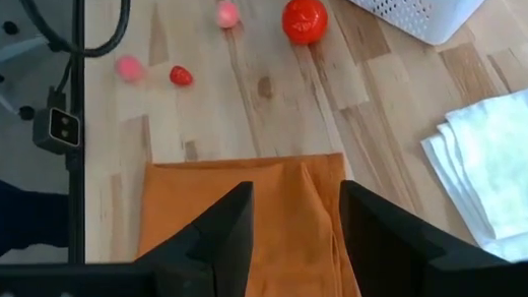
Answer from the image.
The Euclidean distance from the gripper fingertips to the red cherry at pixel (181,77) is 34.4 centimetres.
